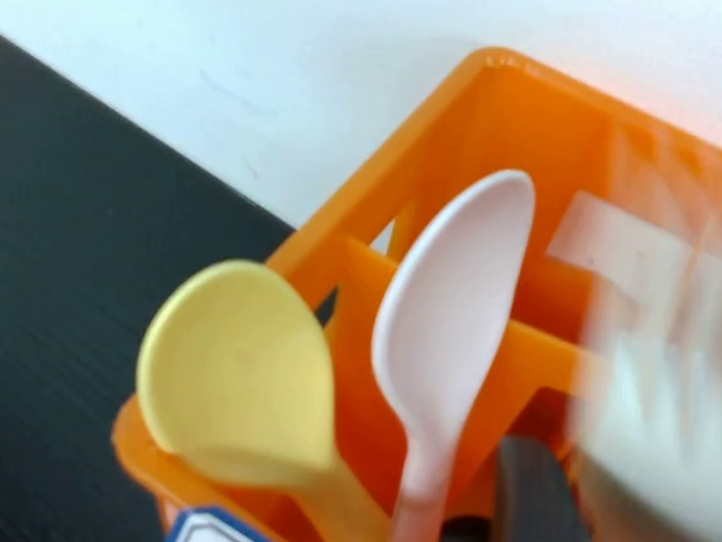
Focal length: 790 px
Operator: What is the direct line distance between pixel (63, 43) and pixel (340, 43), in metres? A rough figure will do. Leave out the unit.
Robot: 0.16
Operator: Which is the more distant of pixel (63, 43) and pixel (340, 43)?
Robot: pixel (63, 43)
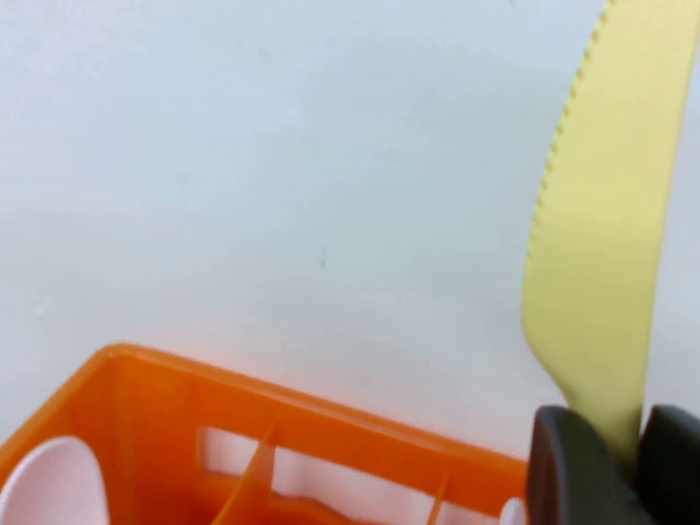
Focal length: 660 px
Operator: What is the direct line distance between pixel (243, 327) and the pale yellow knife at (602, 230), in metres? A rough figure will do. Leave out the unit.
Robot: 0.18
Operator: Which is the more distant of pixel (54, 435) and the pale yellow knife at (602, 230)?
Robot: pixel (54, 435)
